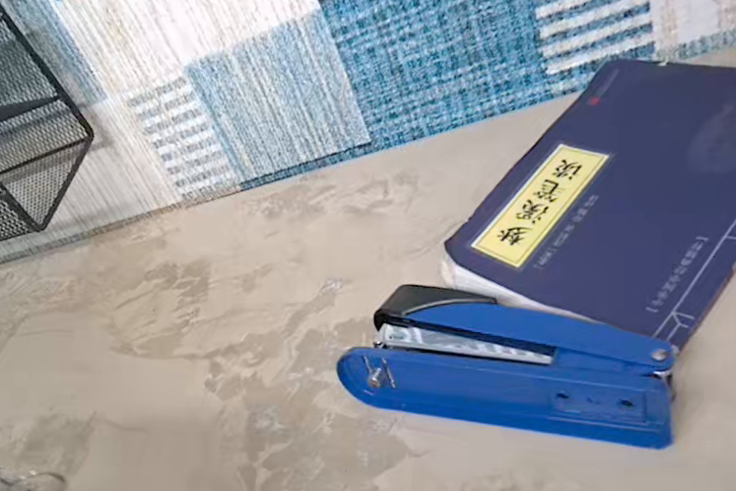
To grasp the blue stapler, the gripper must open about 2 inches.
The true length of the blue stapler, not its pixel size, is 5 inches.
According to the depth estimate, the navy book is 14 inches from the camera.
